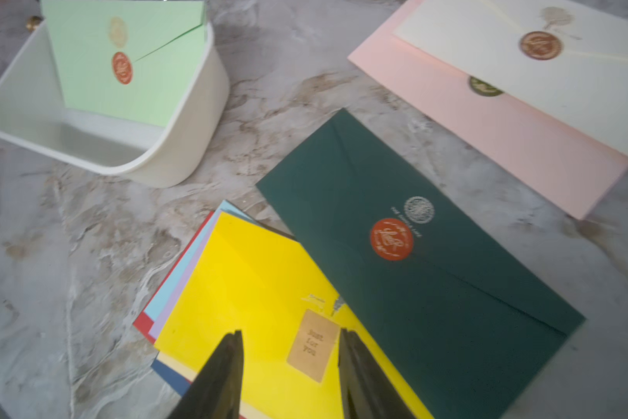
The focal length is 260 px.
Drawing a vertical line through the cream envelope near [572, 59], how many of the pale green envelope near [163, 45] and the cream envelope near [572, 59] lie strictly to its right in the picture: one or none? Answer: none
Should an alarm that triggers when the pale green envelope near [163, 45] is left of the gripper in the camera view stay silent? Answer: no
